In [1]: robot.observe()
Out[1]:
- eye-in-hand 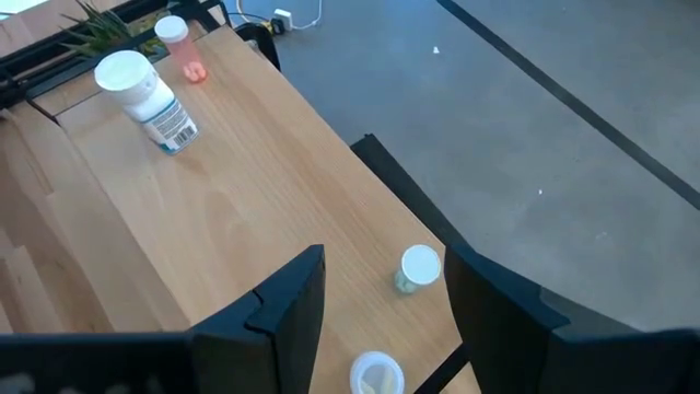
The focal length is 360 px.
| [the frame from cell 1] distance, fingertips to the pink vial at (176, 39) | 30.9 centimetres |
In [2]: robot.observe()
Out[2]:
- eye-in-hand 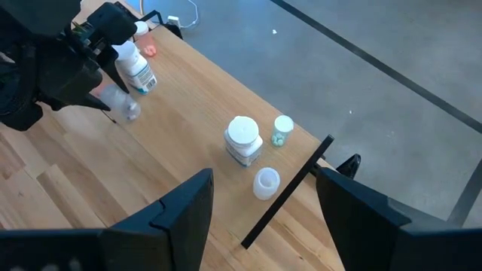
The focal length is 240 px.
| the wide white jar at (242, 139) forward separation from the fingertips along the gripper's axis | 18.9 centimetres |
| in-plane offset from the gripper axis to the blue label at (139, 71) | Left 17.8 centimetres and up 1.6 centimetres |
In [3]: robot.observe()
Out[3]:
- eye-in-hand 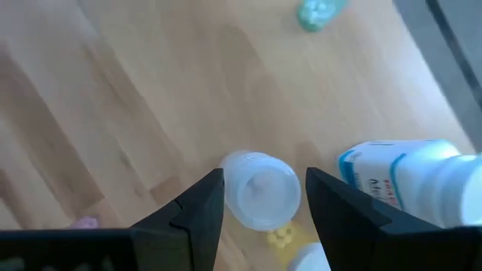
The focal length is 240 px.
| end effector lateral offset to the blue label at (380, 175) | Right 6.2 centimetres |
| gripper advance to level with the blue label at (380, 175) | 1.9 centimetres |
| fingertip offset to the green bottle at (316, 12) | Right 3.7 centimetres, up 7.6 centimetres and forward 8.5 centimetres |
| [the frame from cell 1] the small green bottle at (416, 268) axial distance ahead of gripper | 10.5 centimetres |
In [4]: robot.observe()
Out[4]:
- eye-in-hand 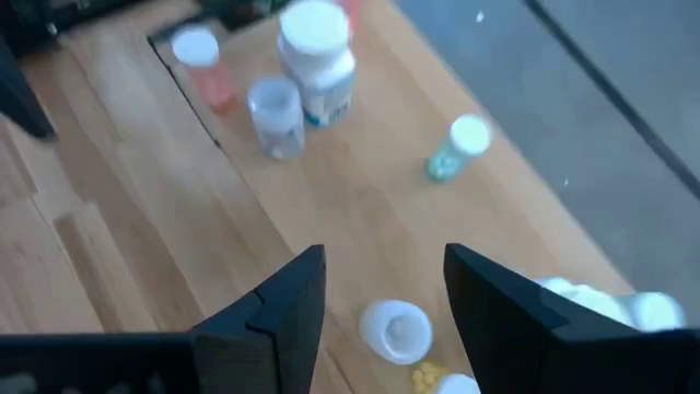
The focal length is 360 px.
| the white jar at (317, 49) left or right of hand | Left |
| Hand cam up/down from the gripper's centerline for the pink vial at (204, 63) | Up |
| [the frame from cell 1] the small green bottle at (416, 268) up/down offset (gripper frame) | Down 6.9 centimetres |
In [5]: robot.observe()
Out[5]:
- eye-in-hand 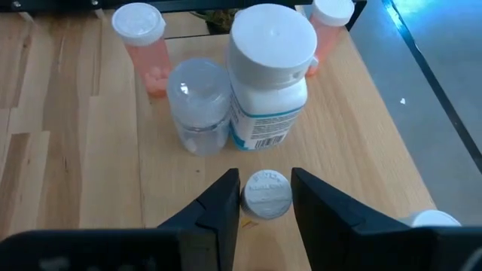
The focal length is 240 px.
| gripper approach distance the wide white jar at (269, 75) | 1.2 centimetres |
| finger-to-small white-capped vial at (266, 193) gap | 1.9 centimetres |
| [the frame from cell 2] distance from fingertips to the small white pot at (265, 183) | 20.4 centimetres |
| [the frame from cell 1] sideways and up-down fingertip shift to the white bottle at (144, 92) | Left 17.4 centimetres and up 3.7 centimetres |
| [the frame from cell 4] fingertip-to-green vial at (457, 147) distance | 13.5 centimetres |
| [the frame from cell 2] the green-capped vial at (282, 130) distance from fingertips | 23.4 centimetres |
